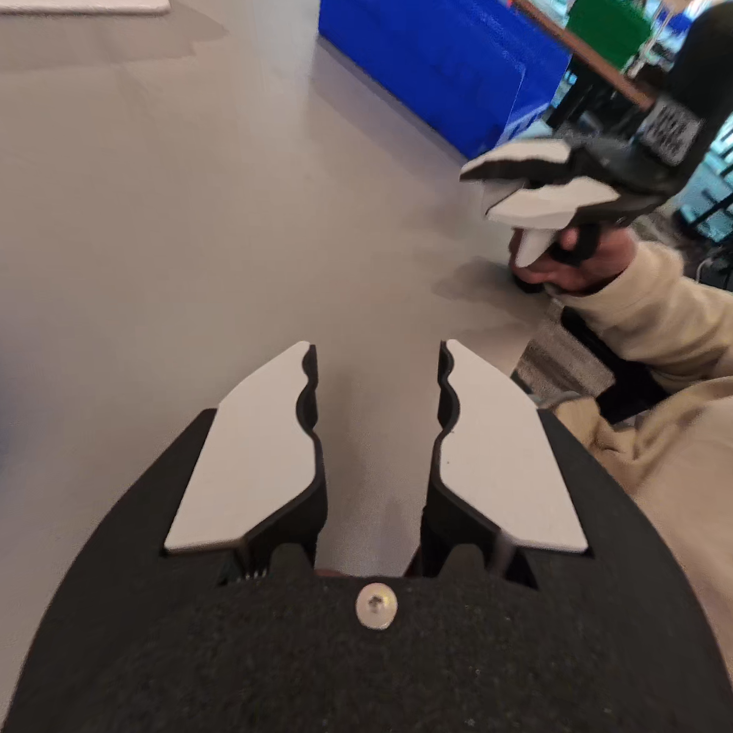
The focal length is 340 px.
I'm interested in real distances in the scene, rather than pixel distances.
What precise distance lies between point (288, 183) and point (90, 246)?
15.6cm

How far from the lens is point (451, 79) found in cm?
39.0

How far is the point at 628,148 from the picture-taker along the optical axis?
0.849ft

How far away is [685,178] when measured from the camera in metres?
0.248

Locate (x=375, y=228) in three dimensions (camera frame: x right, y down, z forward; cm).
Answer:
(0.9, -12.5, 31.0)

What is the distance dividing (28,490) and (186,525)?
142 millimetres

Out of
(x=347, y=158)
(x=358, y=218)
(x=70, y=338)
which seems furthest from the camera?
(x=347, y=158)

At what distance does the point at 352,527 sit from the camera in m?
0.187

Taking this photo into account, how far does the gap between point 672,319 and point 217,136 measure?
454 mm

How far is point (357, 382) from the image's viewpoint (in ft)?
0.755

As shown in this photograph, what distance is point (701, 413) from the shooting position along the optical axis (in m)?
0.283

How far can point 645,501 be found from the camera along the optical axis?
0.859 ft

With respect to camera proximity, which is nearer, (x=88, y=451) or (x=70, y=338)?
(x=88, y=451)

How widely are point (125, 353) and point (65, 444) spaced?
52 mm

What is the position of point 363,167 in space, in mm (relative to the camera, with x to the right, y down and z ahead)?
(-2, -202, 348)

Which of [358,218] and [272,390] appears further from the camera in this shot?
[358,218]

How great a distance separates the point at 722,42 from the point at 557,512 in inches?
11.67

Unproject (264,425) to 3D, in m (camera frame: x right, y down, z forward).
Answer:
(-0.026, 0.015, 0.087)

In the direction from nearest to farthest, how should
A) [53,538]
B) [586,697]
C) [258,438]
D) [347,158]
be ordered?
[586,697], [258,438], [53,538], [347,158]

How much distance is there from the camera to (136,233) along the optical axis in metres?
0.227

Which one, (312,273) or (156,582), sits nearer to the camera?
(156,582)

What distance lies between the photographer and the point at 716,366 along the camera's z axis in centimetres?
35.1

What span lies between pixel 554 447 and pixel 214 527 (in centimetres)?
7.4
